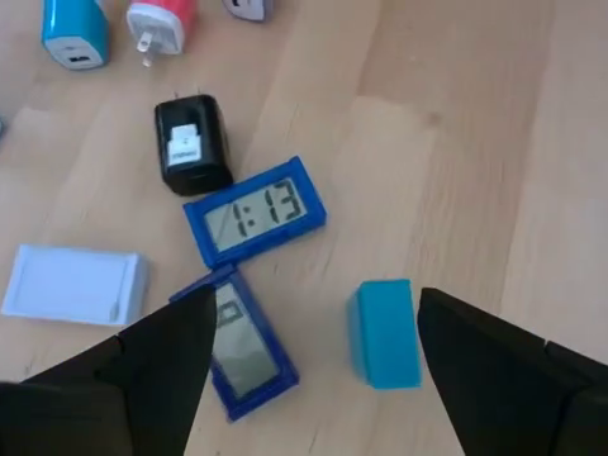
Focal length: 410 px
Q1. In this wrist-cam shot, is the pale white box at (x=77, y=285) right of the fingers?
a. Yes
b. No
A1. b

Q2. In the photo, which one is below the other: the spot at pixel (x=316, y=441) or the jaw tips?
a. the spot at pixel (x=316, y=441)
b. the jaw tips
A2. a

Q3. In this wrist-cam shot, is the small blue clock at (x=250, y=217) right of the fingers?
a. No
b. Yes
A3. a

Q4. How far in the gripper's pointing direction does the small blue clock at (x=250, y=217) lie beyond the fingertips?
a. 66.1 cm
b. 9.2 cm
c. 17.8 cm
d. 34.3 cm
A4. b

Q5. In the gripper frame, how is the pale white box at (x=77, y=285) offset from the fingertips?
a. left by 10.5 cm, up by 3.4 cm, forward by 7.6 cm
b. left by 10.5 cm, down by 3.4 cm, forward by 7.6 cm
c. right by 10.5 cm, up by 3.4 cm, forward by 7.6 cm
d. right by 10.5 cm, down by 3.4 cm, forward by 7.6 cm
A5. b

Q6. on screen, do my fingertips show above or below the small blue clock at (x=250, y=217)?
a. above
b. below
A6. b

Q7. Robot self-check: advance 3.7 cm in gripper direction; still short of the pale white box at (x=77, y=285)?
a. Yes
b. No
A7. a

